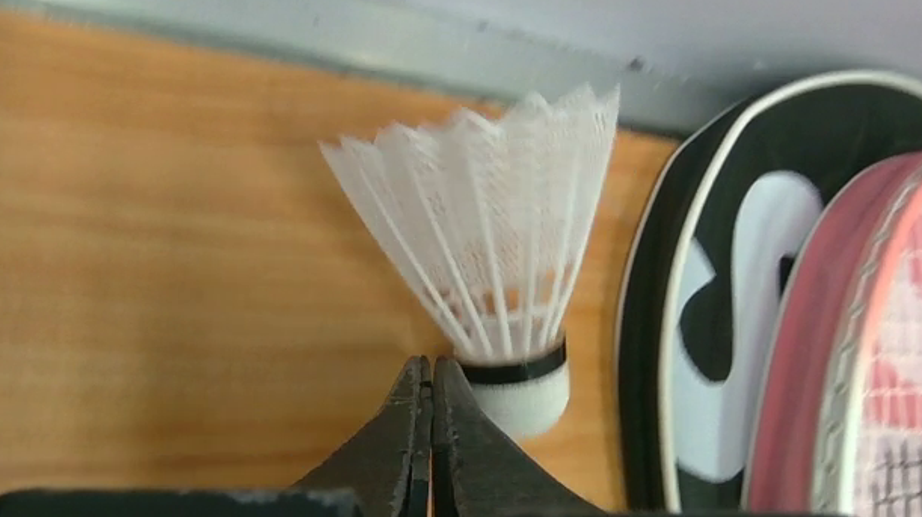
- To line the feather shuttlecock up vertically with the pink racket in the picture, must the feather shuttlecock slide to the right?
[A] no
[B] yes
- B
- Turn the photo upside down with a half-turn. Is the pink racket then to the left or right of the feather shuttlecock?
[A] right
[B] left
- B
- Reading the image line by line, starting at the top like a page of text, which of the feather shuttlecock or the pink racket comes later?
[A] the feather shuttlecock
[B] the pink racket
- B
